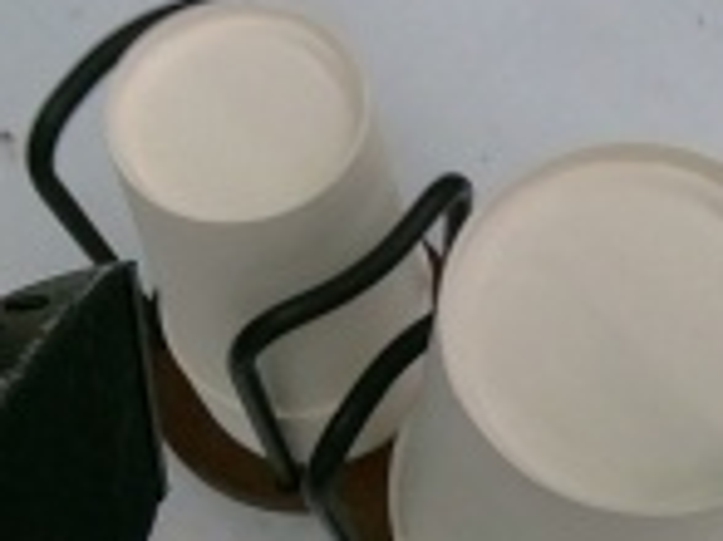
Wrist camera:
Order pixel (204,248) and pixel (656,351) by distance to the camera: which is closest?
pixel (656,351)
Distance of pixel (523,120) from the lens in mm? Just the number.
391
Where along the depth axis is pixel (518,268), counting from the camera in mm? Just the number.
153
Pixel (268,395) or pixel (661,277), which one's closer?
pixel (661,277)
